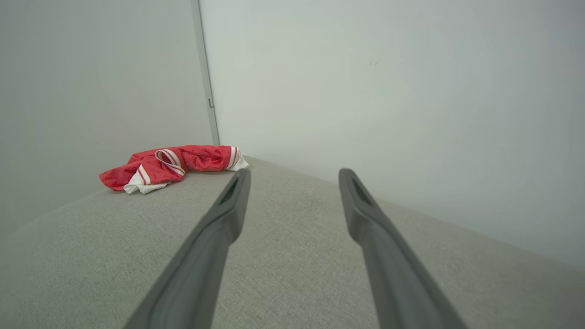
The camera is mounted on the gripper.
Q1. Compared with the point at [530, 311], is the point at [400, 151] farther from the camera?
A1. Yep.

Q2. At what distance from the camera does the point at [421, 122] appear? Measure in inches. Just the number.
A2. 19.4

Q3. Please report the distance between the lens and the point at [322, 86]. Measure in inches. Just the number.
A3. 24.2

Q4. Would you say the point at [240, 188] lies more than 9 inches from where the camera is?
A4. Nope.

